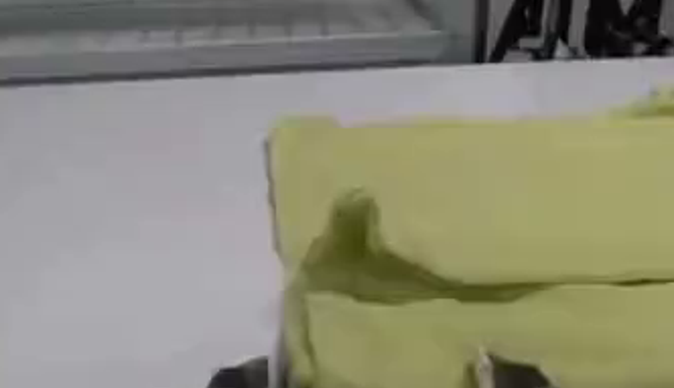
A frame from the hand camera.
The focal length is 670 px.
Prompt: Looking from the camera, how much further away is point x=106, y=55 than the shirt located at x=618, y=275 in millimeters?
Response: 712

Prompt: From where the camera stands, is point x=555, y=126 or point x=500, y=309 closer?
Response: point x=500, y=309

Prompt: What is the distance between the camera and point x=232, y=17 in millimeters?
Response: 1195

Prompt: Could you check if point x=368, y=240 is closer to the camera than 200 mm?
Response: No.

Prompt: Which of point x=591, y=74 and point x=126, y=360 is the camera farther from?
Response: point x=591, y=74

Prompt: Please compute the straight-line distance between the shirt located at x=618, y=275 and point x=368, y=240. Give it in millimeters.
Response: 112

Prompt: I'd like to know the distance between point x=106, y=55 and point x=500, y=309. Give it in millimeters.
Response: 879

